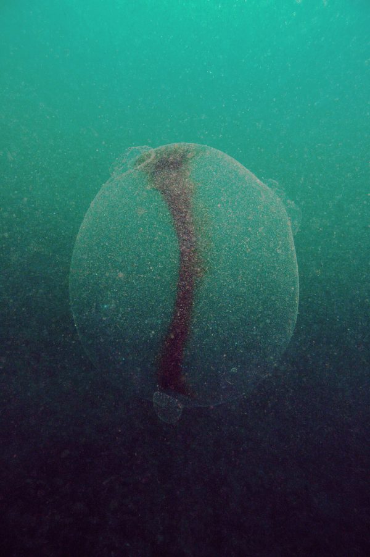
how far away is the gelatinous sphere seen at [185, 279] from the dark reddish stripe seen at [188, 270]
Close to 0.03m.
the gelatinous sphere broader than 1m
no
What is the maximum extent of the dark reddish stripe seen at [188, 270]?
Roughly 0.79m at its longest.
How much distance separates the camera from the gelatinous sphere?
Roughly 1.04m.
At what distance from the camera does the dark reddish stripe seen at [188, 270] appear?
Depth: 1.04m.
